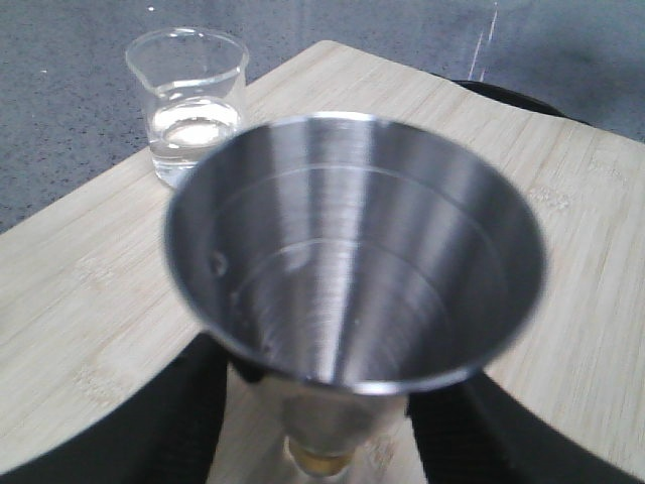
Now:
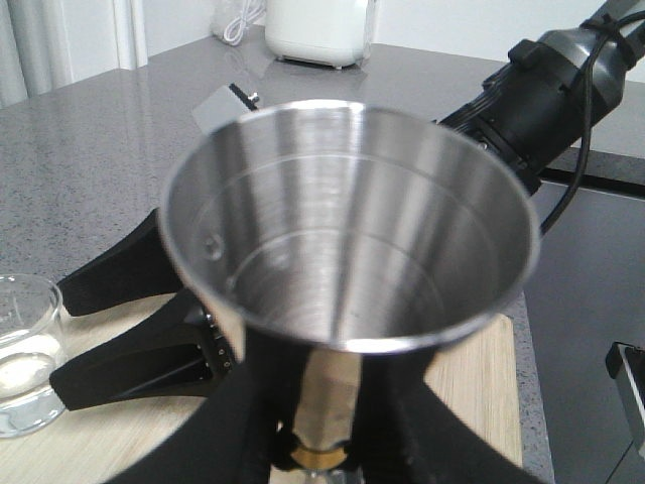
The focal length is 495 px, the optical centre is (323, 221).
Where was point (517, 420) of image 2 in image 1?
out of view
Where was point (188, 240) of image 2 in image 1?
moved
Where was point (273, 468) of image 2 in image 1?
moved
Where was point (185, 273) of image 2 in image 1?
moved
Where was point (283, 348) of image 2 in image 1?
on the gripper
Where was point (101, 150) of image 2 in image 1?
out of view
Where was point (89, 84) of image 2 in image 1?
out of view
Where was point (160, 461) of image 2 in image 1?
on the gripper
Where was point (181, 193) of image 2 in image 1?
moved
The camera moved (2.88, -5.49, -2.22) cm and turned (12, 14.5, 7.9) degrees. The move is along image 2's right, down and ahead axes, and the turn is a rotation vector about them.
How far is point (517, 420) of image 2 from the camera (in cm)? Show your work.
In image 1: out of view, so can't triangulate
Depth ≈ 28.4 cm
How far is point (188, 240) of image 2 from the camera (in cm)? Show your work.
In image 1: it moved, so can't triangulate
Depth ≈ 8.2 cm
